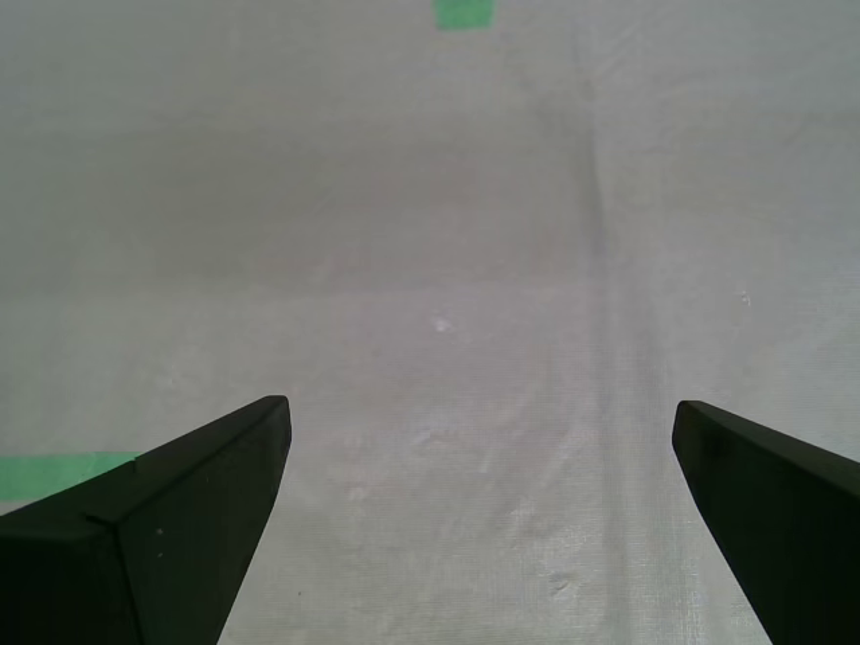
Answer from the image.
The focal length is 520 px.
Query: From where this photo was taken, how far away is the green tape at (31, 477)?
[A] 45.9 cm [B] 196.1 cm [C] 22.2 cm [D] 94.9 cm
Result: [C] 22.2 cm
